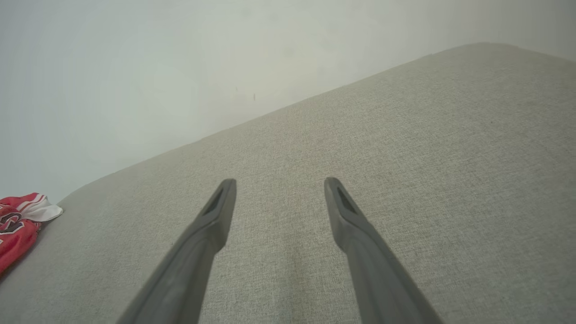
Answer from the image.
> Does the gap between the lens and pixel (120, 218) exceed 0.1 m? Return a boolean.
True
> Farther one, pixel (202, 226) or pixel (520, 99)?
Pixel (520, 99)
> How far does the camera sit from pixel (178, 295)?
0.057 m
> How far does the camera sit from pixel (356, 218)?
0.083 m
> does pixel (296, 136) sit further than 0.1 m away from the lens
Return a boolean.
True
> What's the camera depth reading for pixel (190, 173)?
0.327 m
